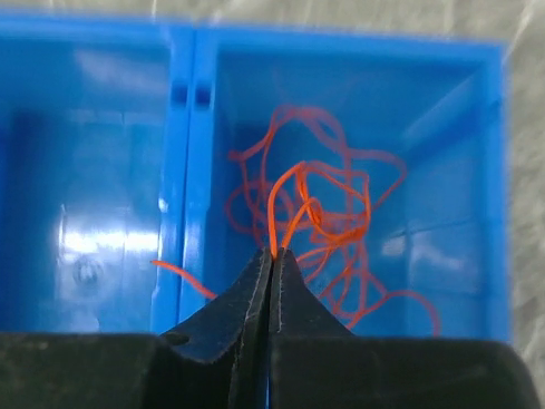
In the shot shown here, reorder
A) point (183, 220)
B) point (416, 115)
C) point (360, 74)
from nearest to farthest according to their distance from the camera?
point (183, 220)
point (360, 74)
point (416, 115)

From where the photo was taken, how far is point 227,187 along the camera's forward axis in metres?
0.28

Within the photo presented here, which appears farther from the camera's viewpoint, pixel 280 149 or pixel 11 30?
pixel 280 149

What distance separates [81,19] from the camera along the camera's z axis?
8.03 inches

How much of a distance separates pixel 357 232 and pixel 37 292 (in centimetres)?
21.9

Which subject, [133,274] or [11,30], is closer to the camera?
[11,30]

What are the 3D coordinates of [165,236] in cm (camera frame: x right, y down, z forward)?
(-4.7, 1.4, 19.3)

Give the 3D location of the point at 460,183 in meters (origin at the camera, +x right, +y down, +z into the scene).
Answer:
(0.100, -0.011, 0.229)

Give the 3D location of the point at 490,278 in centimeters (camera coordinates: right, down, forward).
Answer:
(10.1, 3.4, 19.8)

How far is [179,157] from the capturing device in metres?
0.20

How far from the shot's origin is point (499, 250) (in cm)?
19.9

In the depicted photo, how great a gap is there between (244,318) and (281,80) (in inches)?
6.89

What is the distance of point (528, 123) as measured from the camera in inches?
12.82

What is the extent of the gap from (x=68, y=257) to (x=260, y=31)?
0.20m

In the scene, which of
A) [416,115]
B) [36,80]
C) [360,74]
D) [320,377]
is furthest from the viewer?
[416,115]

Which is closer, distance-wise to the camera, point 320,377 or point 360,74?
point 320,377

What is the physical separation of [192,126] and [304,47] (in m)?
0.07

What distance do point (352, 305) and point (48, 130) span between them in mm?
242

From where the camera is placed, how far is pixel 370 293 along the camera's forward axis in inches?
11.86

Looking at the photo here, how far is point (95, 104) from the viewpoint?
0.947 ft

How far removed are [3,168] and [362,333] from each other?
0.876 ft

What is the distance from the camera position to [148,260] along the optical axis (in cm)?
30.0

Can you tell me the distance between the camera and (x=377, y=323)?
0.980 feet
